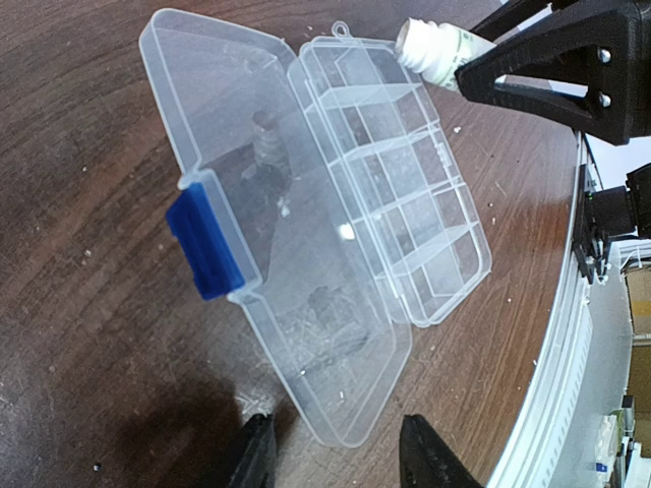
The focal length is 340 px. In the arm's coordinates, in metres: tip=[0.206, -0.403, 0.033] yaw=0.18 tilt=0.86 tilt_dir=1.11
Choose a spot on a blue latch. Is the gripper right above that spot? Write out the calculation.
Blue latch: pixel (193, 224)
Where the gripper would land: (299, 415)
Offset right in the image ≈ -0.047 m
Offset up in the image ≈ 0.052 m
Image right, in the arm's axes = (cos(yaw), sin(yaw)) = (cos(0.18), sin(0.18)) = (0.984, 0.179)
Image up, in the arm's axes = (-sin(yaw), cos(yaw)) = (-0.179, 0.984)
Move = offset right * image right + offset up * image up = -0.047 * (0.984, 0.179) + 0.052 * (-0.179, 0.984) = (-0.056, 0.043) m
New position = tip + move = (0.206, -0.403) + (-0.056, 0.043) = (0.150, -0.360) m
Length of the move = sqrt((-0.056)^2 + 0.043^2) = 0.071 m
Lined up (within 0.02 m)? 0.071 >= 0.02, so no
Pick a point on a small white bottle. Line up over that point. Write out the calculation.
Small white bottle: pixel (432, 50)
Where the gripper would land: (299, 415)
Offset right in the image ≈ 0.030 m
Offset up in the image ≈ 0.141 m
Image right, in the arm's axes = (cos(yaw), sin(yaw)) = (cos(0.18), sin(0.18)) = (0.984, 0.179)
Image up, in the arm's axes = (-sin(yaw), cos(yaw)) = (-0.179, 0.984)
Move = offset right * image right + offset up * image up = 0.030 * (0.984, 0.179) + 0.141 * (-0.179, 0.984) = (0.004, 0.144) m
New position = tip + move = (0.206, -0.403) + (0.004, 0.144) = (0.210, -0.259) m
Length of the move = sqrt(0.004^2 + 0.144^2) = 0.144 m
Already lined up (within 0.02 m)? 0.144 >= 0.02, so no
